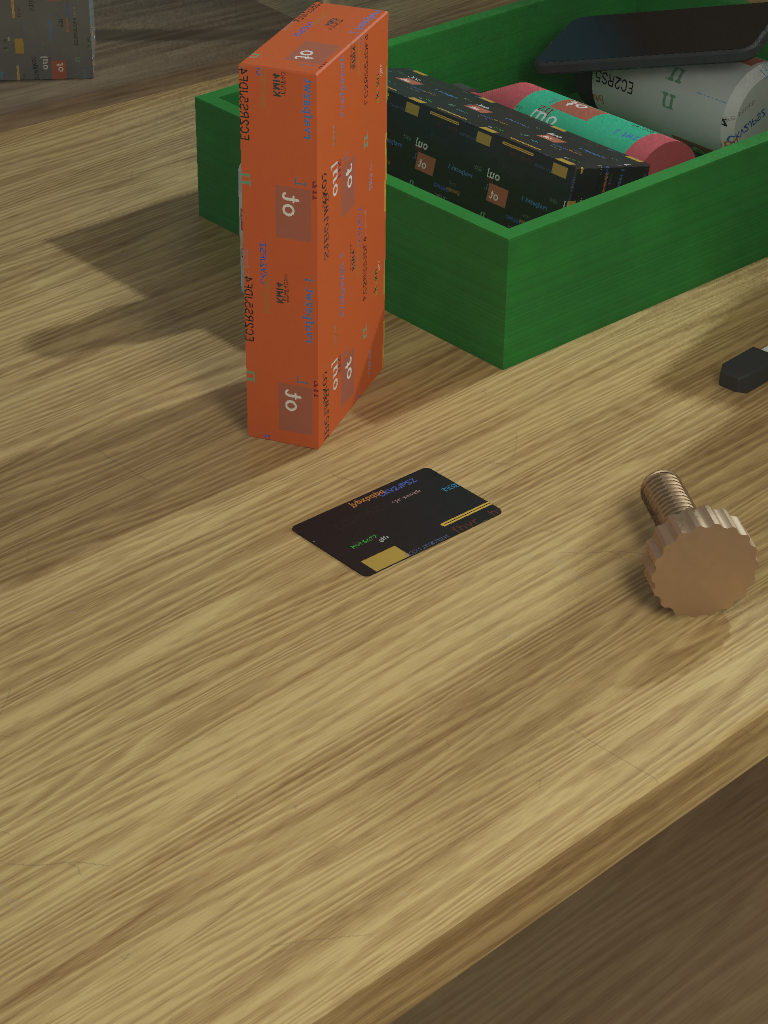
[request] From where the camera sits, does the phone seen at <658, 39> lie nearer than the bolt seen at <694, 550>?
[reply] No.
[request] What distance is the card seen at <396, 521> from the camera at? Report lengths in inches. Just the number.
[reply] 39.7
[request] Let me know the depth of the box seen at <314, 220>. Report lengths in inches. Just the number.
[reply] 39.4
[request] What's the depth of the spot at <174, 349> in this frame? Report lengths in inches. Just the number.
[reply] 45.5
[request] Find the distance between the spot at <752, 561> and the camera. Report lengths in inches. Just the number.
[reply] 36.8
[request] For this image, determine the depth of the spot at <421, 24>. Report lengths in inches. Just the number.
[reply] 62.9
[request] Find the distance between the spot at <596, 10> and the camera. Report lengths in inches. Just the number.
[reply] 57.3
